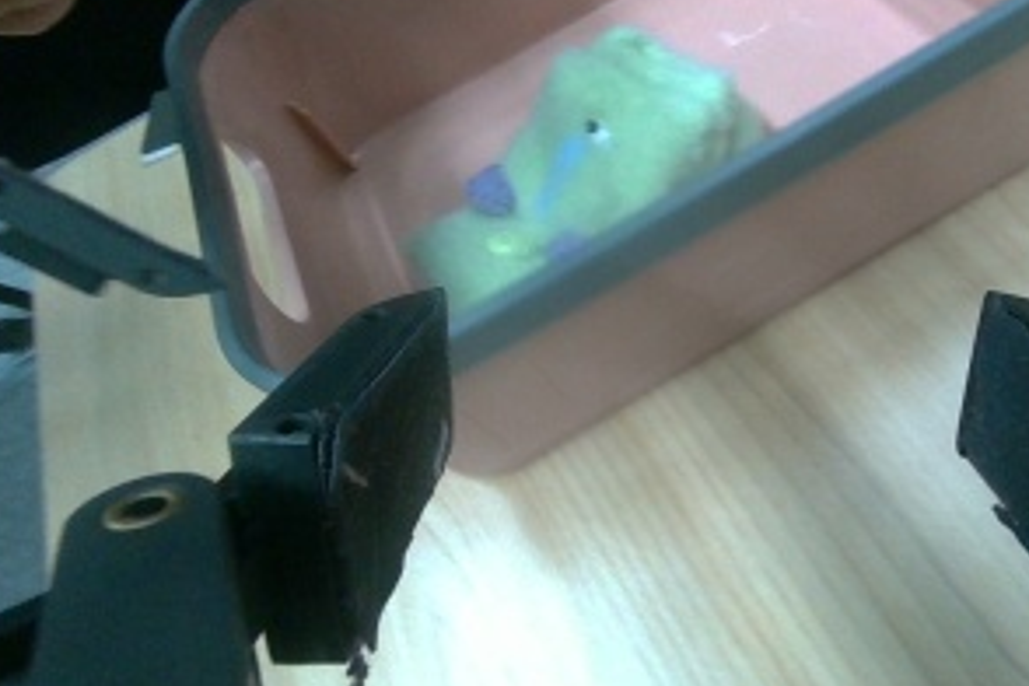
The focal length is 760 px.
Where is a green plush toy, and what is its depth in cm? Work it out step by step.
Pixel: (642, 120)
Opposite edges: (409, 251), (707, 68)
Apparent size = √((707 - 409)² + (251 - 68)²) = 350 px
Actual size ≈ 11.1 cm
Depth = focal length · actual size / apparent size = 760 · 11.1 / 350 = 24.1 cm
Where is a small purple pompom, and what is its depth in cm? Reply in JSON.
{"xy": [491, 194], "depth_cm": 24.1}
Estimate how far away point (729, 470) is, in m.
0.224
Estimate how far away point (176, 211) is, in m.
0.347
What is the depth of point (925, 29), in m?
0.284
